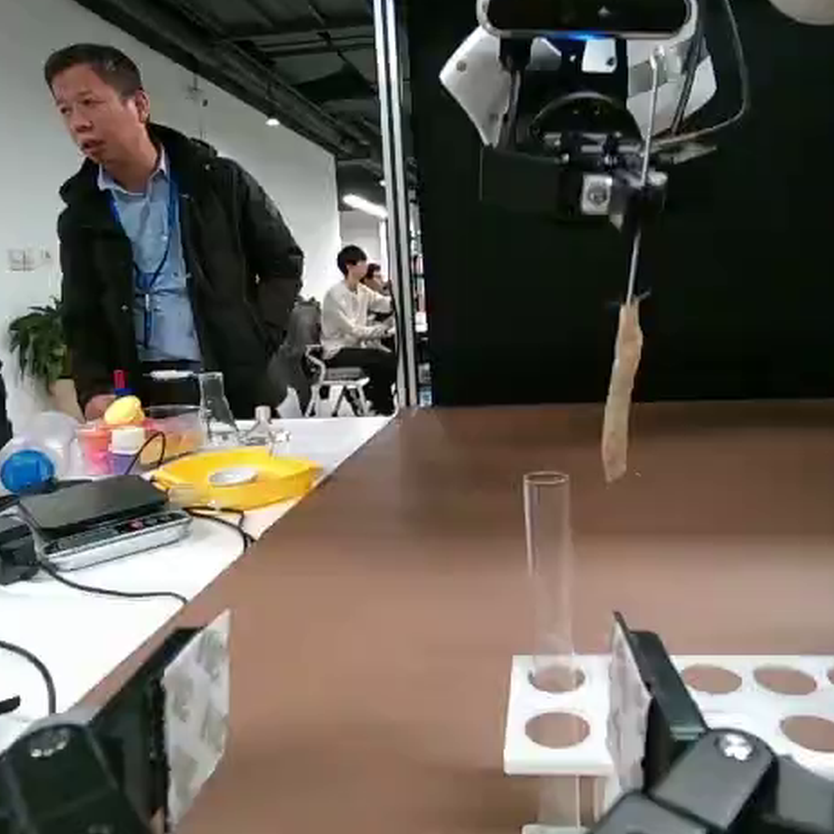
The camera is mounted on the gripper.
The white rack at (732, 713) is fixed in place. Closer to the camera or farther from it: which way does the test tube brush at (621, 385) have to go to reach it? Answer: closer
To head to the test tube brush at (621, 385), should the white rack at (732, 713) move down or up in the image? Answer: up
For avoiding the upright test tube at (551, 555), which lateral direction is correct for the gripper? Answer: left
